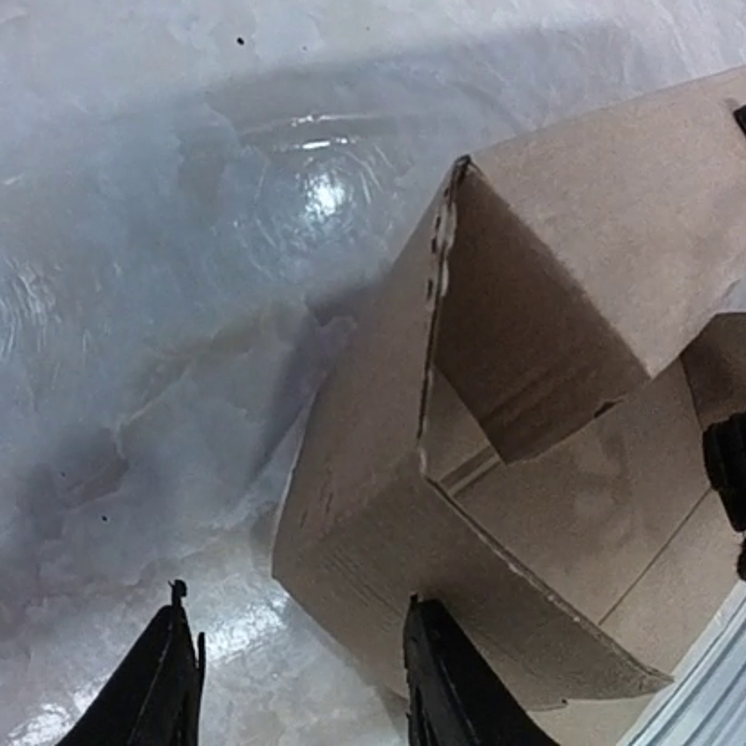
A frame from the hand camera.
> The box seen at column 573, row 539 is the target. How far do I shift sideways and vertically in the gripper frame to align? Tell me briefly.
Move the gripper 4.0 in right and 3.1 in down.
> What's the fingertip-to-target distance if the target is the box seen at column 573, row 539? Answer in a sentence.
From the fingertips, the distance to the box seen at column 573, row 539 comes to 6.1 in.
